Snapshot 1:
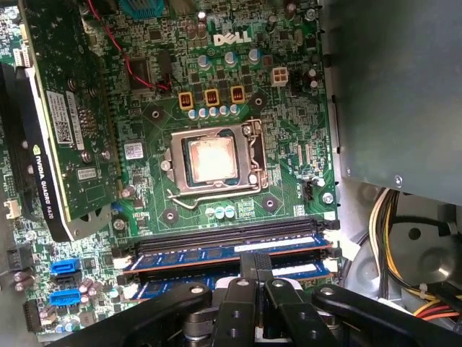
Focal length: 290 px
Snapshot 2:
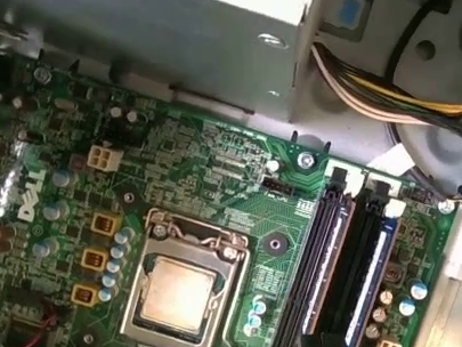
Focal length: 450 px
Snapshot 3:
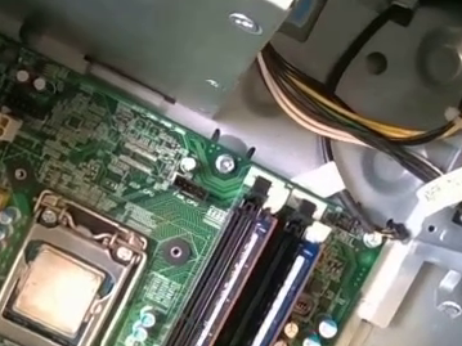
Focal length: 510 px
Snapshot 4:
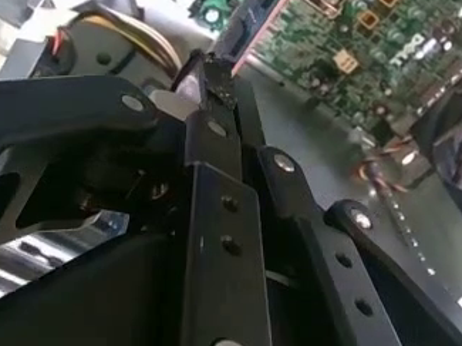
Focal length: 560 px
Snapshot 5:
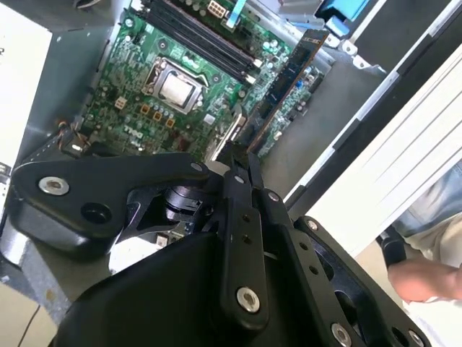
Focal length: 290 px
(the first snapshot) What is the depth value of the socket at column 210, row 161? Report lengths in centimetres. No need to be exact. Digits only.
20
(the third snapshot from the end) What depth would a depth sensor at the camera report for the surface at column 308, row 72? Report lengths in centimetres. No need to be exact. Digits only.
23
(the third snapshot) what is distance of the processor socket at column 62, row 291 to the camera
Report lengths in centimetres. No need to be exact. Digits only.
21
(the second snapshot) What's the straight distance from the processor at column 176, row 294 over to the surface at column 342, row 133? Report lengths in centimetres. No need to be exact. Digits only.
11
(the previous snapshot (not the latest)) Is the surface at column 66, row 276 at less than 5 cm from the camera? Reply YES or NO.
NO.
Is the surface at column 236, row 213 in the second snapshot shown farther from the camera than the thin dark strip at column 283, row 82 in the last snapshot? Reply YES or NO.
YES.
